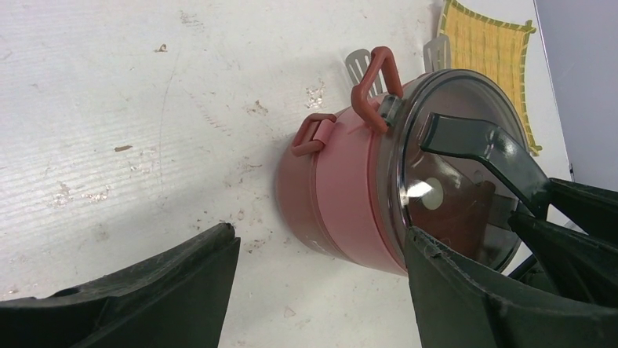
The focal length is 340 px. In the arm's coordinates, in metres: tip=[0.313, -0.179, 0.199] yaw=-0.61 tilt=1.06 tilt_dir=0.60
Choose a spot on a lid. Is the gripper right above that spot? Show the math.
Lid: pixel (444, 196)
Going straight down, the gripper lands at: (215, 222)
Error right in the image ~ 0.098 m
Error up in the image ~ 0.021 m
Image right, in the arm's axes = (cos(yaw), sin(yaw)) = (cos(-0.61), sin(-0.61)) = (0.820, -0.573)
Image up, in the arm's axes = (-sin(yaw), cos(yaw)) = (0.573, 0.820)
Move = error right * image right + error up * image up = 0.098 * (0.820, -0.573) + 0.021 * (0.573, 0.820) = (0.092, -0.039) m
Goal = tip + move = (0.313, -0.179) + (0.092, -0.039) = (0.405, -0.218) m
Length of the move = sqrt(0.092**2 + (-0.039)**2) = 0.100 m
Lined up (within 0.02 m)? 0.100 >= 0.02, so no
